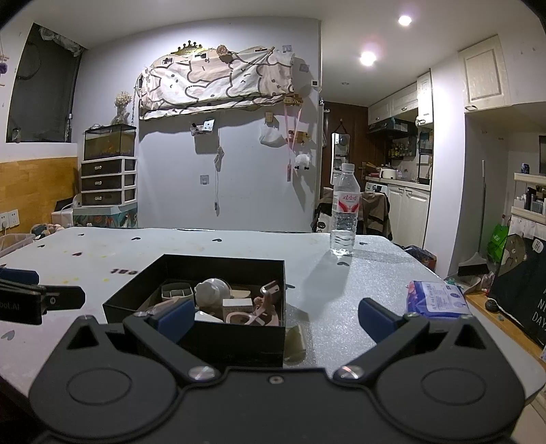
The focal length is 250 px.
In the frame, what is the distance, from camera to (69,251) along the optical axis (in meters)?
0.52

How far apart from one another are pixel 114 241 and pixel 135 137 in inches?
41.27

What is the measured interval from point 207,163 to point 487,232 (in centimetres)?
202.4

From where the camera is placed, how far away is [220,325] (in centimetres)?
21.4

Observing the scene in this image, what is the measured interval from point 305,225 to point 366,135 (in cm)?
250.4

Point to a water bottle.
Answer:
(345,214)

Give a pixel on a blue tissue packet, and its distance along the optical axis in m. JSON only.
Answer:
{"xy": [436, 301], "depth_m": 0.279}

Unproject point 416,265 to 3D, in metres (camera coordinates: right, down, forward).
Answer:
(0.330, 0.069, 0.545)

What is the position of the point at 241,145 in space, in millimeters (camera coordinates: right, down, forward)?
(-213, -524, 1389)

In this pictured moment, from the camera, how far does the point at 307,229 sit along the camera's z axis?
1521 mm

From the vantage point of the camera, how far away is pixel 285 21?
117.5cm

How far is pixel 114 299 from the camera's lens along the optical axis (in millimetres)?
234

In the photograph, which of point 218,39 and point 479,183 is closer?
point 218,39

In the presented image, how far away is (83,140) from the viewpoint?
1300 millimetres

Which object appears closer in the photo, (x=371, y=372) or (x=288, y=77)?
(x=371, y=372)

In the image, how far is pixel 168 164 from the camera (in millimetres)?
1404

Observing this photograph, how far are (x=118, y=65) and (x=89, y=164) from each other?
0.75m

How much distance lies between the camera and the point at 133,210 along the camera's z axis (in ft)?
4.58

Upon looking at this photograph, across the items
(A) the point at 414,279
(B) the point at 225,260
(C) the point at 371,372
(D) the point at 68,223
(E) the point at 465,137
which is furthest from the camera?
(E) the point at 465,137
